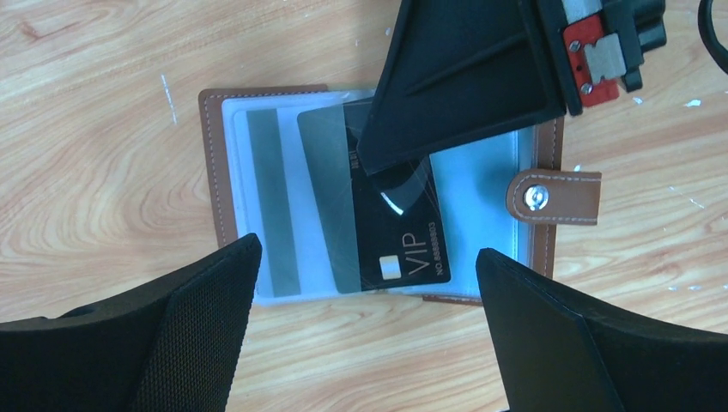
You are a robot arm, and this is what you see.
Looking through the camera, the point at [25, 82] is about 17 cm away.
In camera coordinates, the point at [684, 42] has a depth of 17 cm.
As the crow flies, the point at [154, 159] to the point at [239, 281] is 9 cm.
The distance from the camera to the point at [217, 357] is 11 cm.
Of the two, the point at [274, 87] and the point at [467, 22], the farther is the point at [274, 87].
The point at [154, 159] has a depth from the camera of 18 cm.
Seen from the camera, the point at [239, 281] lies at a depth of 13 cm.
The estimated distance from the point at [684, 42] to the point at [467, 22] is 13 cm.
